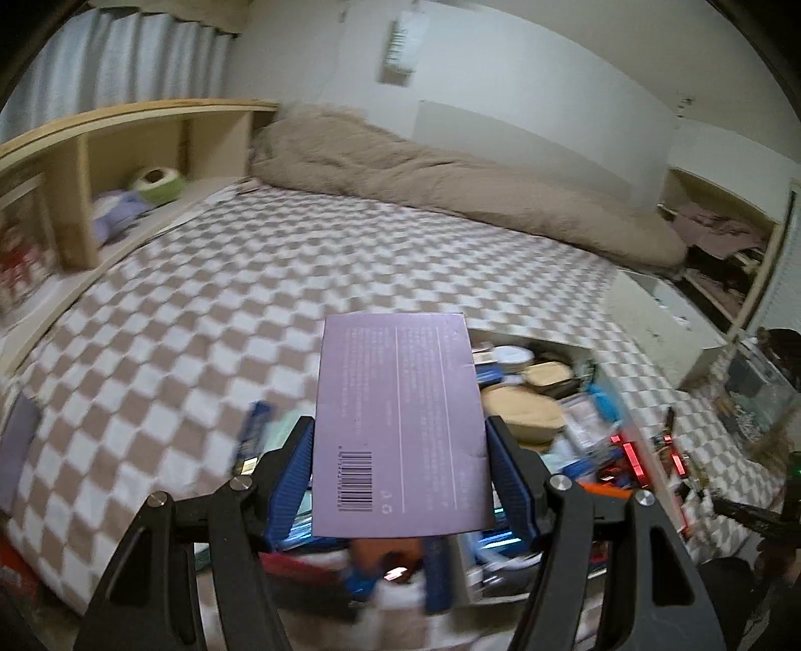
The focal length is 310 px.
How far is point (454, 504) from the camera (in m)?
0.09
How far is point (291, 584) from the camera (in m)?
0.15
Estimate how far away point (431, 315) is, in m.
0.14
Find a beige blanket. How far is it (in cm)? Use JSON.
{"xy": [329, 152], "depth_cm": 84.4}
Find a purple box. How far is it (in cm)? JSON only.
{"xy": [401, 466], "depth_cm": 10.1}
